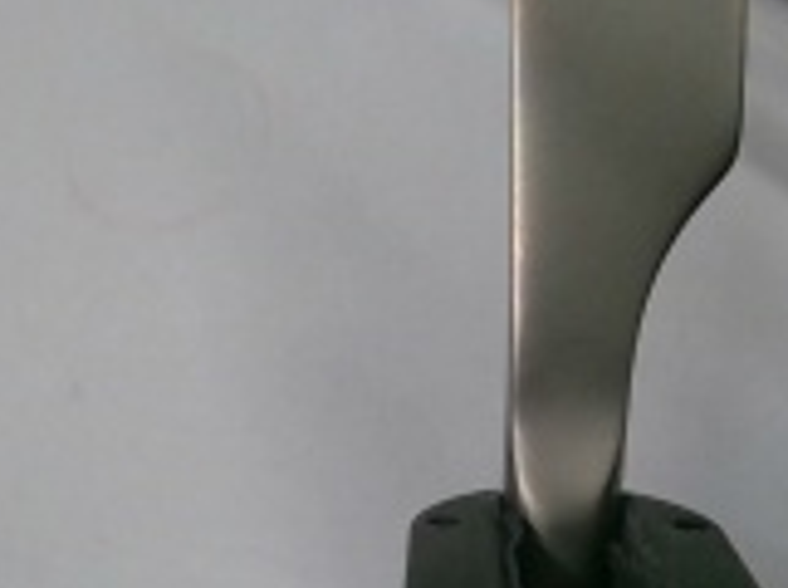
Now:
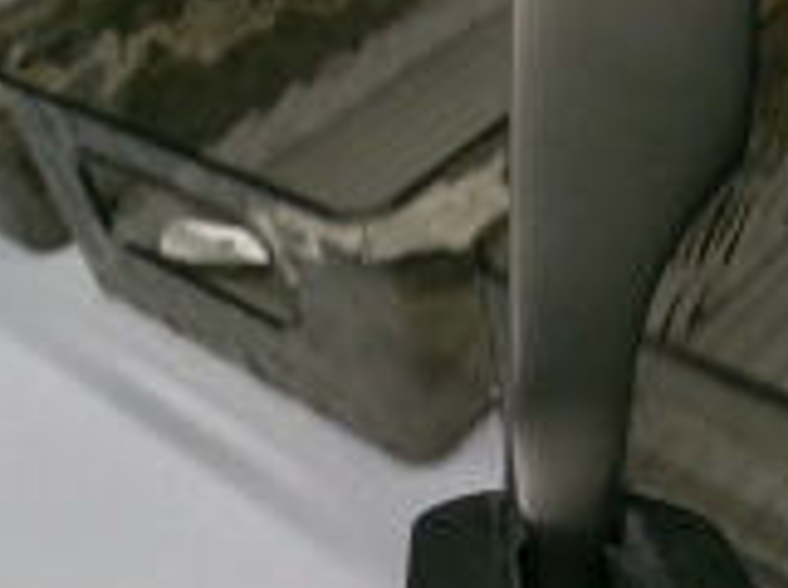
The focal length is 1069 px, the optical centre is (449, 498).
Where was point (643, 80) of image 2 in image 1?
moved
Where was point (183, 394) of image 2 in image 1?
out of view
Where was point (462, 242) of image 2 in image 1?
out of view
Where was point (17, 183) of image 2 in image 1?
out of view
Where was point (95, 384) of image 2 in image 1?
out of view
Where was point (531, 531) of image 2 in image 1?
on the gripper
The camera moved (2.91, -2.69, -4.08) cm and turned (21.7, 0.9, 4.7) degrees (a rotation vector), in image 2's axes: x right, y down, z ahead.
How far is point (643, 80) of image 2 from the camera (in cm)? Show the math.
Match in image 1: it moved, so can't triangulate
Depth by eye ≈ 8.1 cm
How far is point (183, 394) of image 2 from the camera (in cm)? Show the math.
Match in image 1: out of view, so can't triangulate
Depth by eye ≈ 30.4 cm
